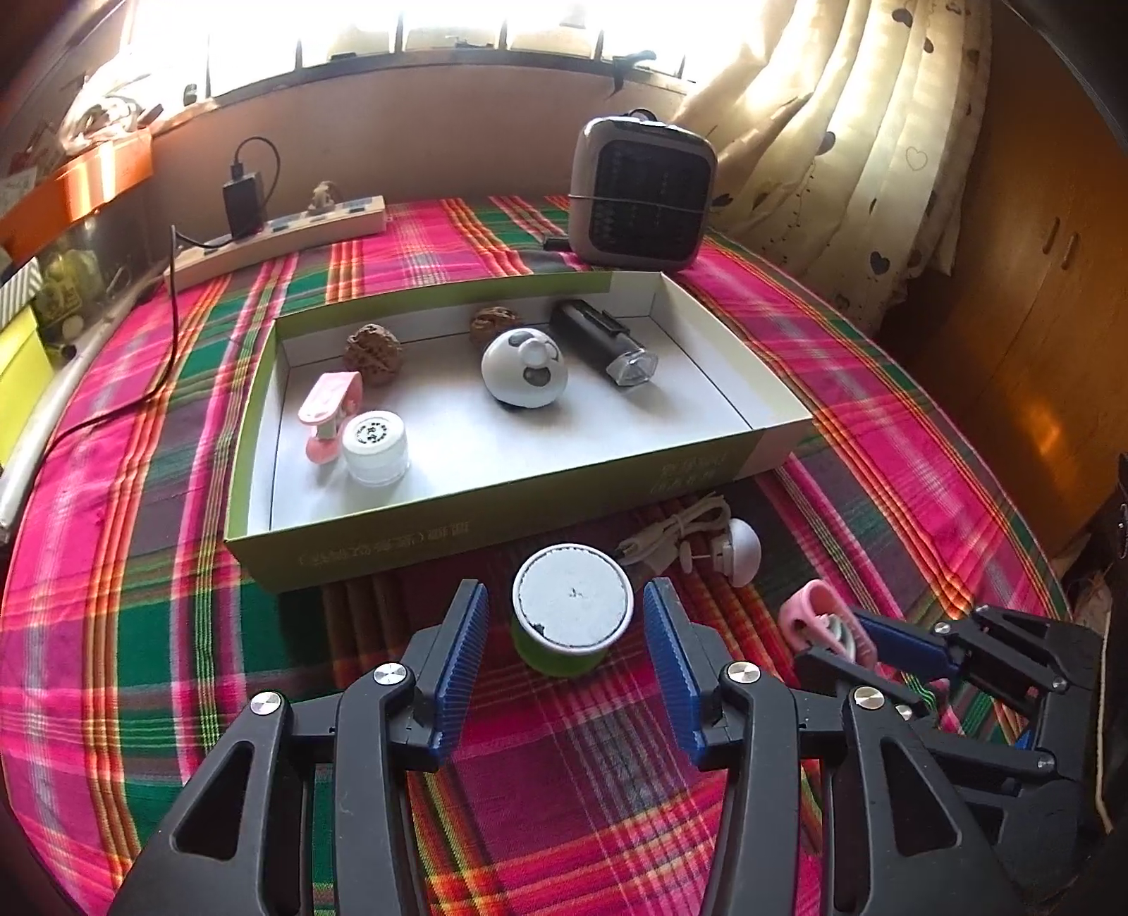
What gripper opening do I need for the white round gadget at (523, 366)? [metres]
Something like 0.042 metres.

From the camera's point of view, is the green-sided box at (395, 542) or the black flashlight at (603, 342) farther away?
Looks like the black flashlight.

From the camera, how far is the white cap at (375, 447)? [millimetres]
It's about 155 millimetres away.

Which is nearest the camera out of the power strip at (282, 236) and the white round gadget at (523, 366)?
Pretty sure it's the white round gadget.

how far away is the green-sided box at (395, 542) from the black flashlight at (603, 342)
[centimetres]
I'd say 14.6 centimetres.

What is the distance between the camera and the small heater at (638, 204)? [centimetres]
Depth: 28.9 centimetres.

